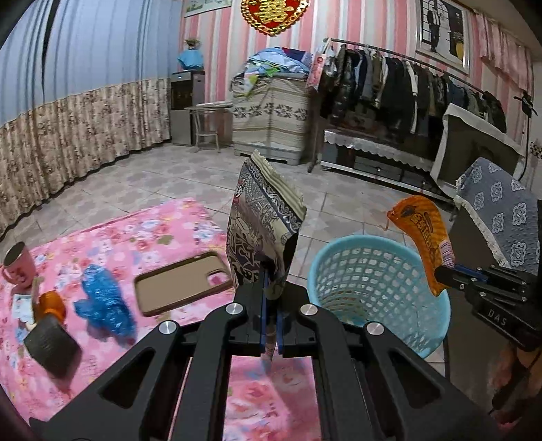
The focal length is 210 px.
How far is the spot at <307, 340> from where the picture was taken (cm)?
7 cm

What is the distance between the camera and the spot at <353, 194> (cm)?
166 cm

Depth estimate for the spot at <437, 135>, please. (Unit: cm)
137 cm

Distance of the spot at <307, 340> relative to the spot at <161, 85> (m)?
3.11 m

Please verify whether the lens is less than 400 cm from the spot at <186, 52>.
yes

